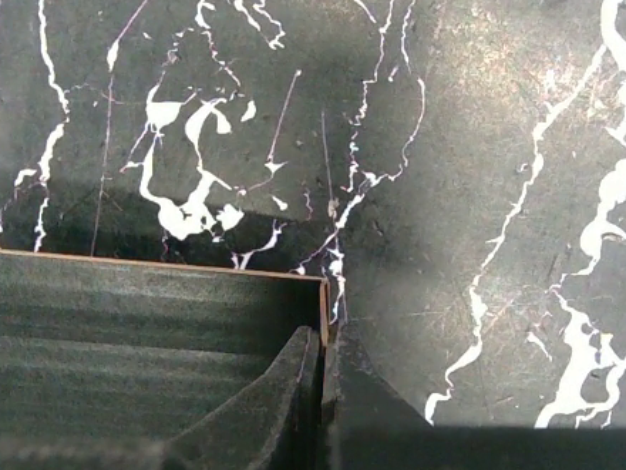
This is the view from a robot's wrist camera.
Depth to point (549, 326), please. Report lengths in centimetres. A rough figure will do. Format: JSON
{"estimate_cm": 18}
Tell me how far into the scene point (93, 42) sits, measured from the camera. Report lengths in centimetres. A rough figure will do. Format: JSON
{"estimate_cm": 17}
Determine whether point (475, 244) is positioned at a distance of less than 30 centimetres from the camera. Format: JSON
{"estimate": true}
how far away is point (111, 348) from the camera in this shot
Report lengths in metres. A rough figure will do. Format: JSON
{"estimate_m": 0.17}
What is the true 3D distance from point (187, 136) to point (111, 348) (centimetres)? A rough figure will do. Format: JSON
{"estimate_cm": 6}
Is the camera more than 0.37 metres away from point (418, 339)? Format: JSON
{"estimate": false}
